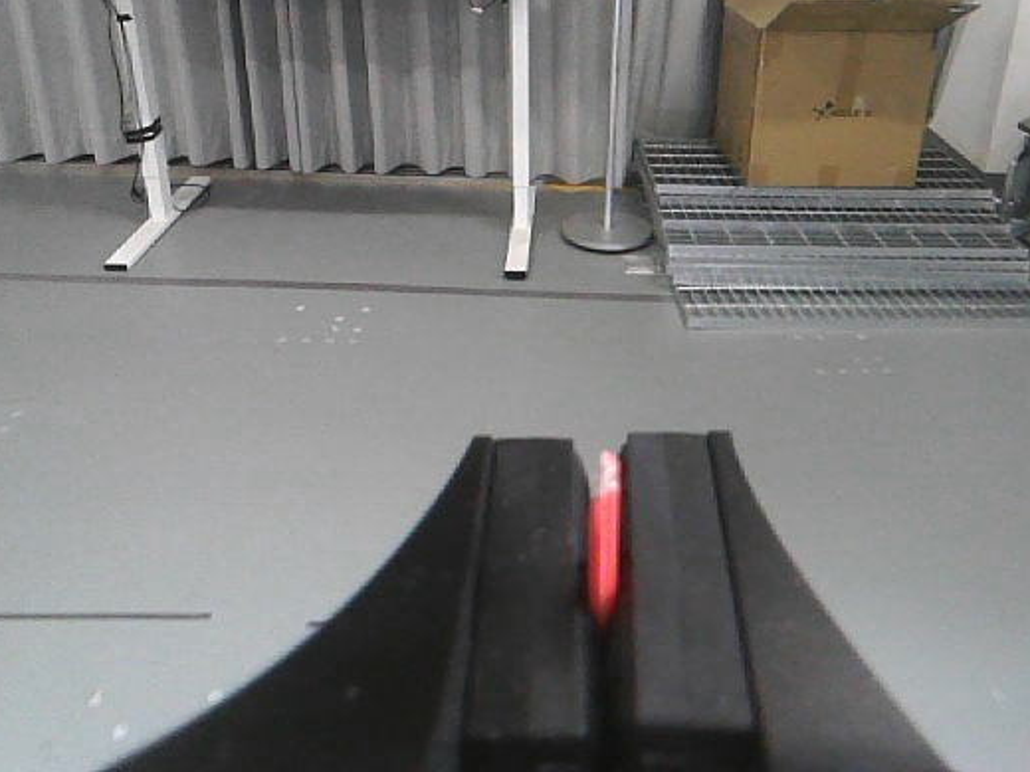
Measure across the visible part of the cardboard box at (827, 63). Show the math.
Actual size ≈ 62.1 cm
Opposite edges: (720, 63), (937, 63)
Size in the image = 937 - 720 = 217 px
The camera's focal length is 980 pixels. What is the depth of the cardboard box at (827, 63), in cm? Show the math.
Depth = focal length × actual size / size in the image = 980 × 62.1 / 217 = 280.5 cm
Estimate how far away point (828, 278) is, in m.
2.529
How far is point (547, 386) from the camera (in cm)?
208.7
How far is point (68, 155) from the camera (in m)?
3.182
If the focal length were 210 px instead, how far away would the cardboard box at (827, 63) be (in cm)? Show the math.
Depth = focal length × actual size / size in the image = 210 × 62.1 / 217 = 60.1 cm
